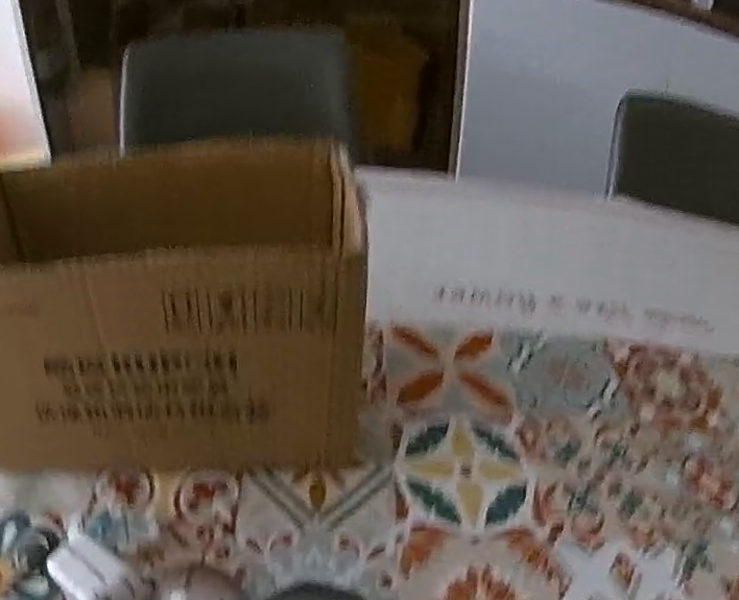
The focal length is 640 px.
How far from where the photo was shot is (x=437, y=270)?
22.84 inches

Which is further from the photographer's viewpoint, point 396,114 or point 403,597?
point 396,114

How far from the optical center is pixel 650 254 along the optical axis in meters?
0.663

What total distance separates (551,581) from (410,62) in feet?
3.783

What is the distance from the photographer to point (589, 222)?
0.703 m

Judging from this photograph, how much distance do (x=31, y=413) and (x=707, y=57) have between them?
1.252 m

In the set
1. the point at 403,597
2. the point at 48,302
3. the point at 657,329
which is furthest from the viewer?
the point at 657,329

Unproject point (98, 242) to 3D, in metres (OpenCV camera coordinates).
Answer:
(-0.186, -0.047, 0.427)

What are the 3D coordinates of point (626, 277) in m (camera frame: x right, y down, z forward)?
(0.257, -0.035, 0.612)

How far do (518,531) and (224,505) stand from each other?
0.172 m

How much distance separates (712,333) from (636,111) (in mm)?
333

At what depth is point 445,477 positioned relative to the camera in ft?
1.250

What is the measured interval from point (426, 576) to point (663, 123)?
683 millimetres

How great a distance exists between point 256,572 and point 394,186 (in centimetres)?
50.6

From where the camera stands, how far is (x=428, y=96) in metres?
1.326

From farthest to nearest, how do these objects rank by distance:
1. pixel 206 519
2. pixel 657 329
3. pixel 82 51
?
pixel 82 51, pixel 657 329, pixel 206 519

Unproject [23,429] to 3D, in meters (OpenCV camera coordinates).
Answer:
(-0.201, 0.068, 0.331)

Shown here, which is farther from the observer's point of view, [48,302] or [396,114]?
[396,114]

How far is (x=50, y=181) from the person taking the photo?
396 millimetres

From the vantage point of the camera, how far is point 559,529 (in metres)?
0.354

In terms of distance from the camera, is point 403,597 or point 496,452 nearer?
point 403,597

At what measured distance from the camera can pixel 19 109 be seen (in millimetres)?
1511

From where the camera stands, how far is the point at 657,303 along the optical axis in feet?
1.903
